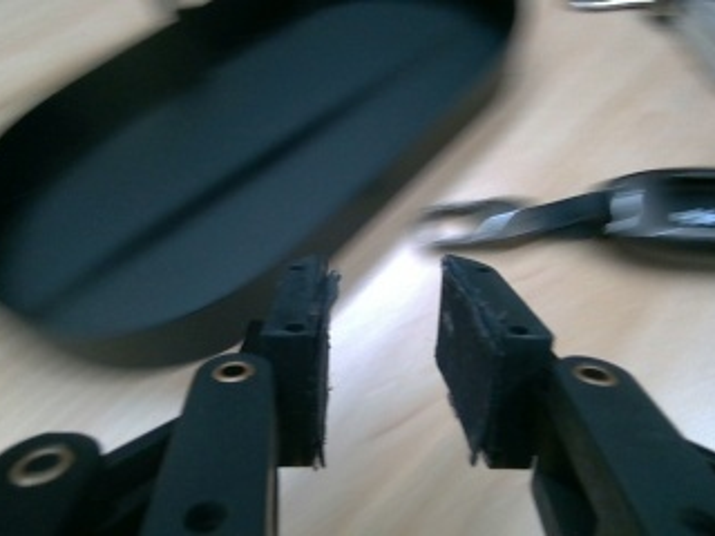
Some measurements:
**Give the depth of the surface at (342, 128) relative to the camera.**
~0.235 m.

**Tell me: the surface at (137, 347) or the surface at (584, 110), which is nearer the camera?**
The surface at (137, 347).

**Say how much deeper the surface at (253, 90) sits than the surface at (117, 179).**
~0.034 m.

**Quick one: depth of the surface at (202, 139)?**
~0.235 m.

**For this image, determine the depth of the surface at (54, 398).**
~0.164 m.

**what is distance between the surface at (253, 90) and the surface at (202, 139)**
~0.043 m.

